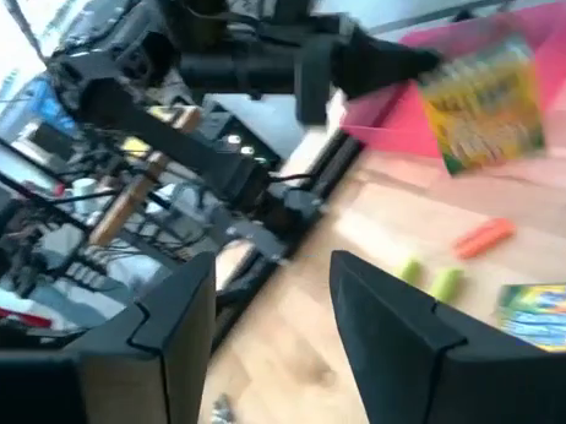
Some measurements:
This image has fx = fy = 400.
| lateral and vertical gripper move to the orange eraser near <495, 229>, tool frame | 244 millimeters right, 110 millimeters down. |
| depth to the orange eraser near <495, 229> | 394 millimeters. |
